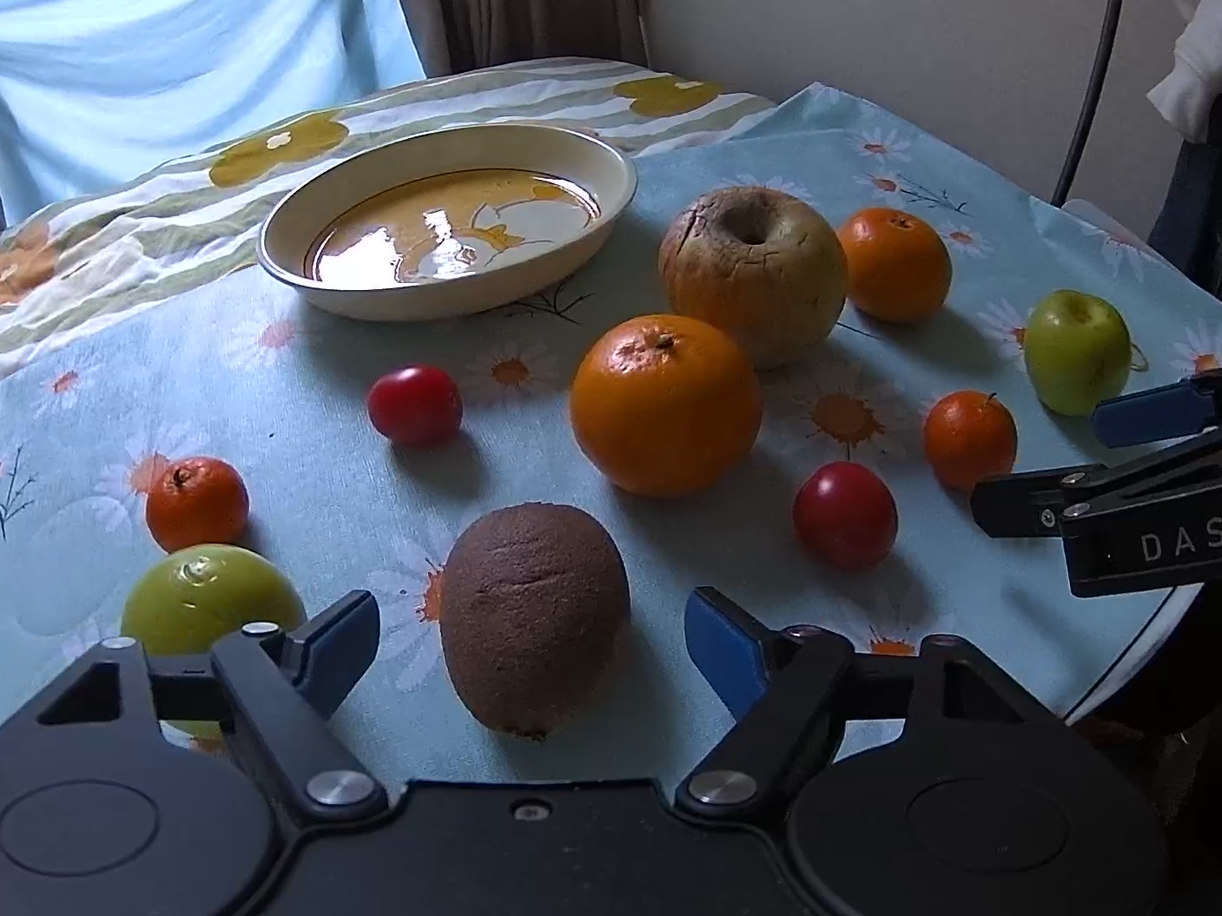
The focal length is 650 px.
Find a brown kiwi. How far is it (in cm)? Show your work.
Pixel: (534, 587)
Edges: (439, 613), (623, 626)
Size in pixels = sqrt((623 - 439)^2 + (626 - 613)^2) = 184 px
Actual size: about 4.5 cm
Depth = focal length * actual size / size in pixels = 650 * 4.5 / 184 = 15.9 cm
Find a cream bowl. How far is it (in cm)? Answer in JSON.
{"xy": [587, 168], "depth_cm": 34.4}
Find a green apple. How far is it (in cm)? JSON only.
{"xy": [1074, 332], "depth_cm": 18.6}
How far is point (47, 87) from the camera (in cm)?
102.4
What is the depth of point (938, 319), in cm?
25.9
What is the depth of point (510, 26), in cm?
131.0
